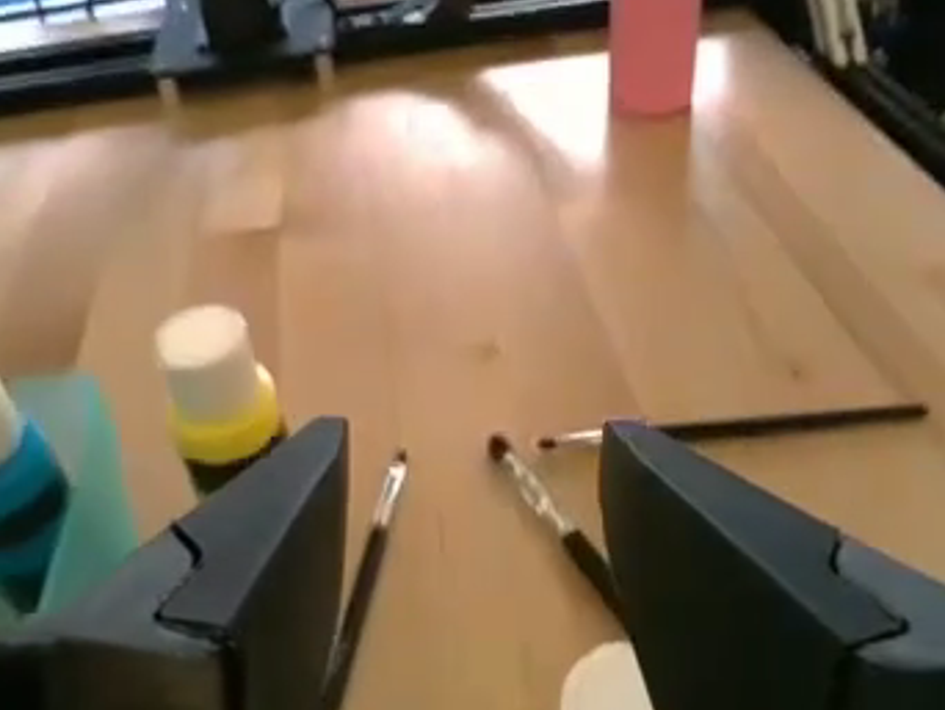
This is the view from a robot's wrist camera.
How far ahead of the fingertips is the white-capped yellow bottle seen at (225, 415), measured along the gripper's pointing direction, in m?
0.135 m or so.
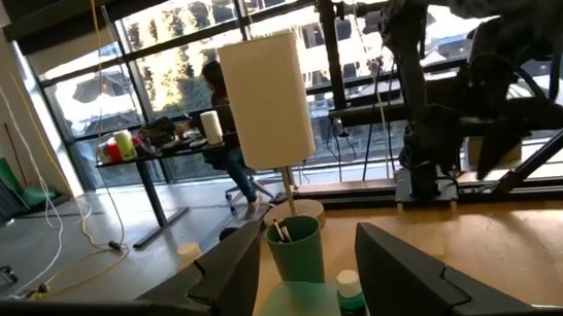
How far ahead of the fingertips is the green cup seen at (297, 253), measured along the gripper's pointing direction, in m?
0.312 m or so.
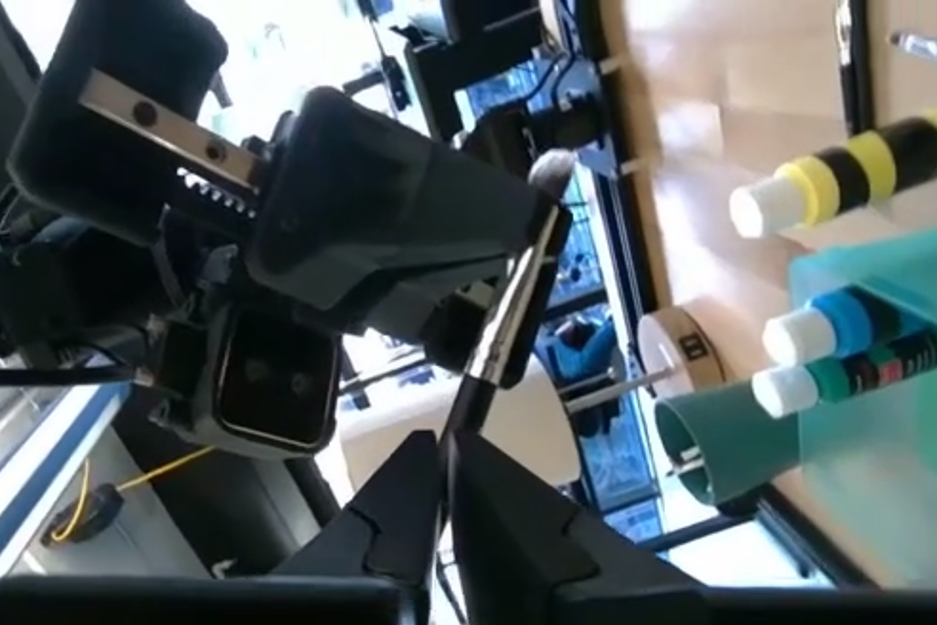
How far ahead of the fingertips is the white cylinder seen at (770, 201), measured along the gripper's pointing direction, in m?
0.208 m or so.
